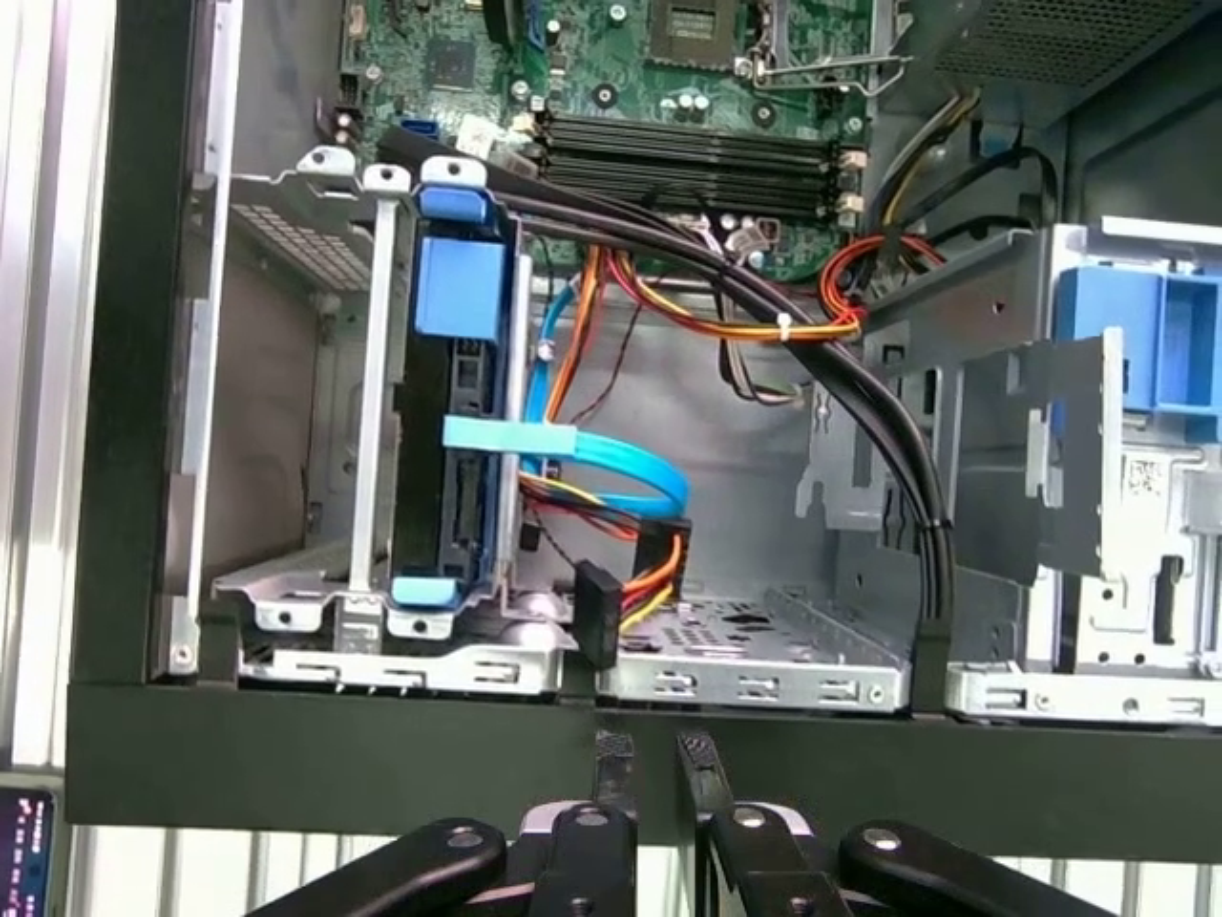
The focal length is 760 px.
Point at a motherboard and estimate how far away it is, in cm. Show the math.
Position in the image: (634, 100)
Opposite edges: (344, 140), (865, 140)
Apparent span = 865 - 344 = 521 px
True span ≈ 24.0 cm
Depth = focal length * true span / apparent span = 760 * 24.0 / 521 = 35.0 cm
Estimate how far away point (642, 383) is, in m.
0.37
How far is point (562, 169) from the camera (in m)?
0.34
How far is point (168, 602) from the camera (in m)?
0.19
